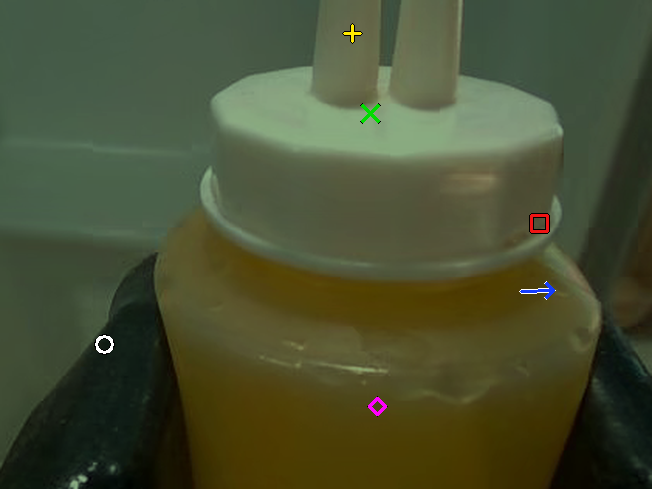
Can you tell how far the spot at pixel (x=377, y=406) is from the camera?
Maybe 56 millimetres.

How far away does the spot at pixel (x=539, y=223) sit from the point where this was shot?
Roughly 64 millimetres.

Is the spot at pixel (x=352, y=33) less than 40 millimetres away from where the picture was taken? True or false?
false

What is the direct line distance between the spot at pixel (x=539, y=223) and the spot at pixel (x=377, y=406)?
25 millimetres

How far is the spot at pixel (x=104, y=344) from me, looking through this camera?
The depth is 65 millimetres.

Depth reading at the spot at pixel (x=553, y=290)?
The spot at pixel (x=553, y=290) sits about 66 millimetres away.

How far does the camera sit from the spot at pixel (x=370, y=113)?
The camera is 61 millimetres from the spot at pixel (x=370, y=113).

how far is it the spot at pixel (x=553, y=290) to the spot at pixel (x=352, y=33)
Best guess: 33 millimetres.

